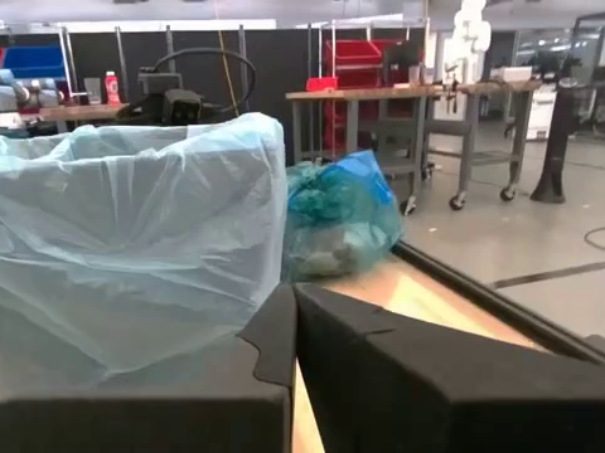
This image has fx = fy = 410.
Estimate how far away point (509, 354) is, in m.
0.054
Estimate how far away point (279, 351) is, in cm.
7.0
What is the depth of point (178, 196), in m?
0.194
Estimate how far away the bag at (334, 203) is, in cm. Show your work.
Real size ≈ 16.0 cm
Opposite edges: (329, 164), (346, 275)
Size in pixels = √((346 − 329)² + (275 − 164)²) = 112 px
Depth = focal length × real size / size in pixels = 410 × 16.0 / 112 = 58.6 cm
